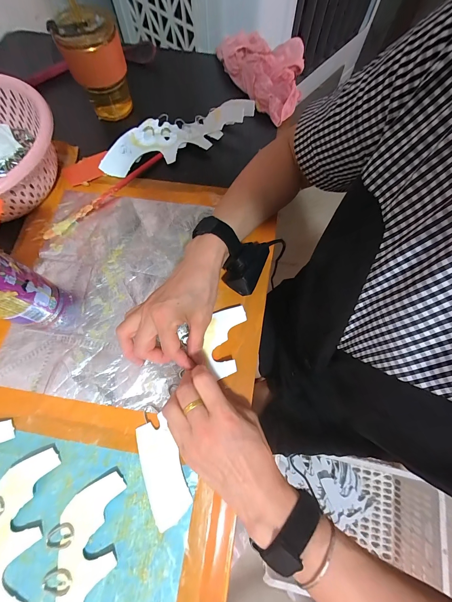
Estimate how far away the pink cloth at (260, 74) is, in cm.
46.3
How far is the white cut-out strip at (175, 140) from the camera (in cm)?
43.2
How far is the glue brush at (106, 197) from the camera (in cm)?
39.9
